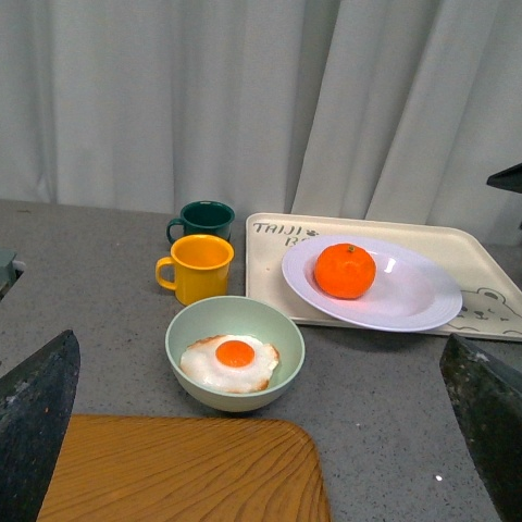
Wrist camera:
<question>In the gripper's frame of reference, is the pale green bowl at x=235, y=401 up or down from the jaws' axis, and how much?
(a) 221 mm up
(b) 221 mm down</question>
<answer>b</answer>
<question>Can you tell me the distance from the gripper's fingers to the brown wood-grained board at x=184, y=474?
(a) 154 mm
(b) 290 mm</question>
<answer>b</answer>
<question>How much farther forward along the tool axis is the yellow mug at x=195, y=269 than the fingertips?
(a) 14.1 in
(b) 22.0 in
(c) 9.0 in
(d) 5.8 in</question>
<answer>a</answer>
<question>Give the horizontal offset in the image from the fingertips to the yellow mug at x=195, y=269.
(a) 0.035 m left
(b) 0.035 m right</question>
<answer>a</answer>
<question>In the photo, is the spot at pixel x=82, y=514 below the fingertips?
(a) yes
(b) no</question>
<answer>a</answer>
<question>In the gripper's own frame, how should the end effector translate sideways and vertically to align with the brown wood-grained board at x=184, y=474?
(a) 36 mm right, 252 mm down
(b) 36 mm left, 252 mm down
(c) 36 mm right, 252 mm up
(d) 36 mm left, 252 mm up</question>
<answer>b</answer>
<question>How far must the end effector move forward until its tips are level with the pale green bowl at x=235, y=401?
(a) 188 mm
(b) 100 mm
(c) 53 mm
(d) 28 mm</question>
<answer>a</answer>
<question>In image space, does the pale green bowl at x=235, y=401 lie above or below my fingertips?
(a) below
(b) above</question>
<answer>a</answer>
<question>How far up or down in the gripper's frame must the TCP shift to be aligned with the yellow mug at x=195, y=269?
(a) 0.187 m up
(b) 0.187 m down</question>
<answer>b</answer>
